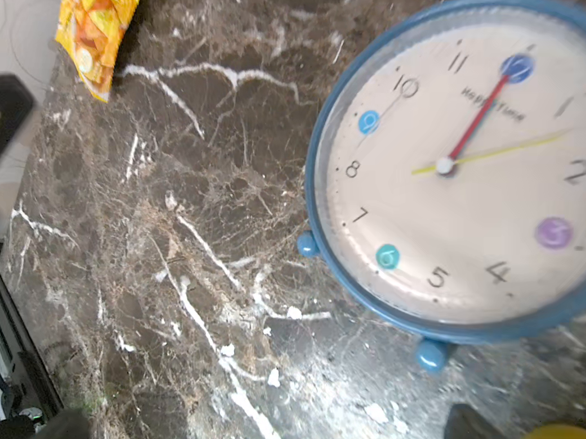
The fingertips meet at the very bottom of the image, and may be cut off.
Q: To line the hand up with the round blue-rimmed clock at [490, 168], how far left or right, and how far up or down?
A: 8.4 cm right, then 3.8 cm up
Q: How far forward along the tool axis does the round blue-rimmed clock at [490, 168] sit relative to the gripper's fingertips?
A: 7.3 cm
